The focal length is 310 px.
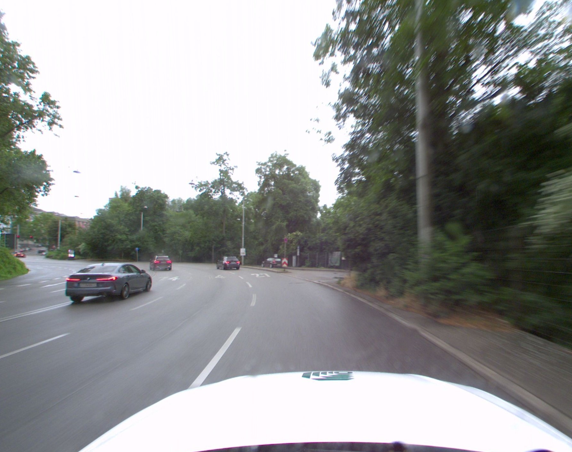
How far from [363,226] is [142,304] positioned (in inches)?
331

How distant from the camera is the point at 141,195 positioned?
280 ft

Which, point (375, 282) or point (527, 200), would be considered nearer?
point (527, 200)

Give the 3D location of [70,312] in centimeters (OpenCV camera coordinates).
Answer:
(-660, 268, 1031)

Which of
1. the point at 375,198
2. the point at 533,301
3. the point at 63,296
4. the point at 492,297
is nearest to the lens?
the point at 533,301

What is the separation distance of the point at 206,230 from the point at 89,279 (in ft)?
193

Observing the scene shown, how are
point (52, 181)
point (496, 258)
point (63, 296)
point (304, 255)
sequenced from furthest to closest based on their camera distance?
point (304, 255) → point (52, 181) → point (63, 296) → point (496, 258)

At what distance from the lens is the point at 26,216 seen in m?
43.9

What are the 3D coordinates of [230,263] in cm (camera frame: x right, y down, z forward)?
(-570, 404, 3378)

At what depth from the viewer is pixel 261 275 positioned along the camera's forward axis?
2454cm

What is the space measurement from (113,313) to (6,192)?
32968 millimetres

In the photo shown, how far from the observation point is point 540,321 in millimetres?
5036

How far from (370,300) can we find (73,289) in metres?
9.81

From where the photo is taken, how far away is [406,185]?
39.4ft

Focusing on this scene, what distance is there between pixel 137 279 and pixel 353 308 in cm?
1001

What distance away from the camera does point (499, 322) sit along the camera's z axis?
537 centimetres

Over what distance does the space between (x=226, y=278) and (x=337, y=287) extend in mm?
10910

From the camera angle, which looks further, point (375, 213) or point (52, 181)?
point (52, 181)

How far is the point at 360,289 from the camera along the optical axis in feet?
39.4

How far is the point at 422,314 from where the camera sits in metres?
6.73

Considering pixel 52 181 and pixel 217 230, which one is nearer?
pixel 52 181

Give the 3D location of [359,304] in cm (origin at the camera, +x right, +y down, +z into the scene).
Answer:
(226, 237, 903)

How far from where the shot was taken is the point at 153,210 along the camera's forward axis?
3305 inches
